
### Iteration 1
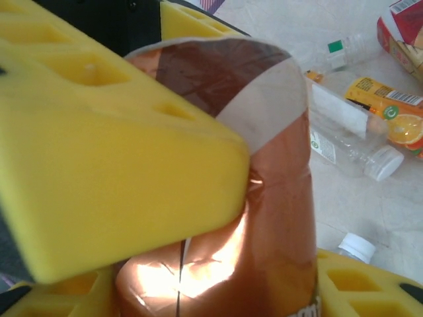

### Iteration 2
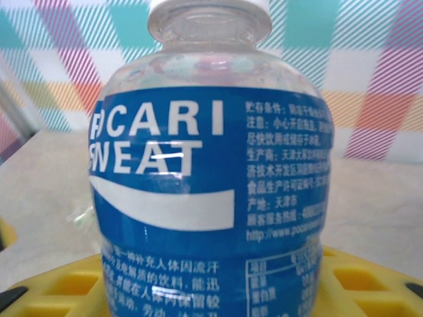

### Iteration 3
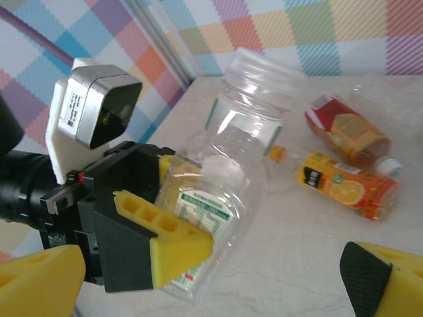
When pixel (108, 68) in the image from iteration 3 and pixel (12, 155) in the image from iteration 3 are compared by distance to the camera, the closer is pixel (108, 68) in the image from iteration 3.
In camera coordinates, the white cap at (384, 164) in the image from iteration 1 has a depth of 27.8 centimeters.
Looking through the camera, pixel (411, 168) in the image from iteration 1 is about 31.1 centimeters away.
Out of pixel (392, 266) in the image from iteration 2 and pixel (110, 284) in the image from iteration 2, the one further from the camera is pixel (392, 266) in the image from iteration 2.
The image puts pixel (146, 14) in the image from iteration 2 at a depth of 51.3 centimeters.
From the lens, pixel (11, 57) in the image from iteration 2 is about 66.9 centimeters away.
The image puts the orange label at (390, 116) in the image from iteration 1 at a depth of 29.7 centimeters.
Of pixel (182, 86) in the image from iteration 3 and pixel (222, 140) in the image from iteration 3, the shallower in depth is pixel (222, 140) in the image from iteration 3.
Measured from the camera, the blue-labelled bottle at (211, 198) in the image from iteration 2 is 5.2 centimeters away.
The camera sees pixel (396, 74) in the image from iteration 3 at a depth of 50.8 centimeters.
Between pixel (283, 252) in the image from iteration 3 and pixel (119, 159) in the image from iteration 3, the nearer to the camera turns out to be pixel (119, 159) in the image from iteration 3.
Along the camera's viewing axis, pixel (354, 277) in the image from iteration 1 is 6.6 centimeters out.
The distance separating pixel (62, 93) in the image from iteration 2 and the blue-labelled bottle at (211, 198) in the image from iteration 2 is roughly 79.8 centimeters.
